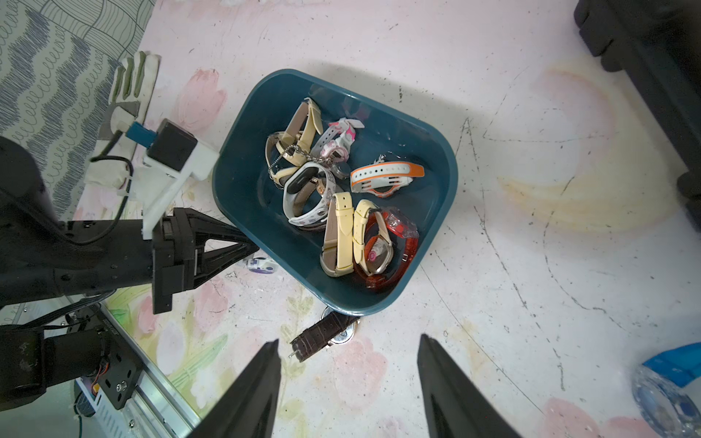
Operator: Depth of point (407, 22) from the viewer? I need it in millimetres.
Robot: Somewhere near 291 mm.
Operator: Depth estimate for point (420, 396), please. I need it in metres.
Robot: The depth is 0.231 m.
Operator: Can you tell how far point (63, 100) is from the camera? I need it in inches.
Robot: Point (63, 100) sits about 19.0 in away.
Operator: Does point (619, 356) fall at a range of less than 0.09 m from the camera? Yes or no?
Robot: no
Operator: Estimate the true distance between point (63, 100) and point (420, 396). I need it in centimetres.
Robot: 76.8 cm or so.
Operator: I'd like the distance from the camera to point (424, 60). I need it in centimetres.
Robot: It's roughly 27.7 cm from the lens.
